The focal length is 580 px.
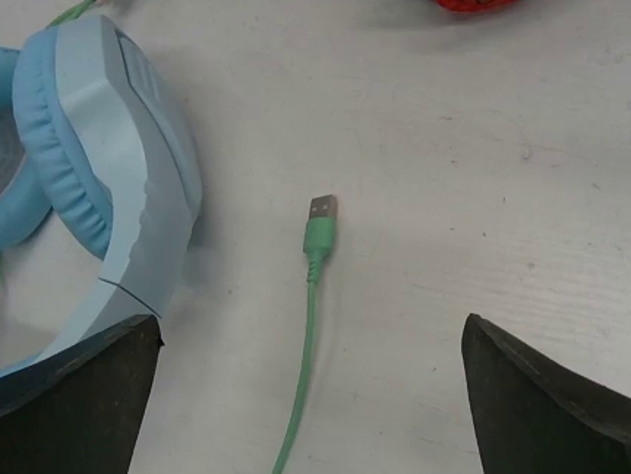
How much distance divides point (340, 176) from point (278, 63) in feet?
0.242

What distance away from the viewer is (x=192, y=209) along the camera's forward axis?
0.252m

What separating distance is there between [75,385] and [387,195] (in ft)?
0.613

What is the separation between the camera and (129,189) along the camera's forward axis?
0.220 metres

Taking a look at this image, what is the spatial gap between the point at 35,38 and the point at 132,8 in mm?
108

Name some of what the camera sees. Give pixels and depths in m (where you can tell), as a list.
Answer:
- headphones [120,160]: 0.224 m
- cable [296,394]

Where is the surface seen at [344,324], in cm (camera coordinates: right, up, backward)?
(1.3, -4.0, -25.9)

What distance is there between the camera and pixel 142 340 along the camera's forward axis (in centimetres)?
14.1

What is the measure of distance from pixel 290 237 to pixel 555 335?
0.417 ft

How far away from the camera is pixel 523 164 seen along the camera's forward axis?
24.9 cm

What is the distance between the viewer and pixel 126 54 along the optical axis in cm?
25.2

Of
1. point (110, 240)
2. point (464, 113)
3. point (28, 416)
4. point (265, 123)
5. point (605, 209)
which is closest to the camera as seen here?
point (28, 416)

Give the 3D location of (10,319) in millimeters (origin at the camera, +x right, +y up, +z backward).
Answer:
(-172, -47, -324)

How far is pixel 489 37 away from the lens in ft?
0.881

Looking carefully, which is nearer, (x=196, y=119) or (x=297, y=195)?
(x=297, y=195)

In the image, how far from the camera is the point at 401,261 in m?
0.257

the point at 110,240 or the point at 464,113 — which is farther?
the point at 464,113

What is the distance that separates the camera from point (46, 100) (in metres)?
0.226
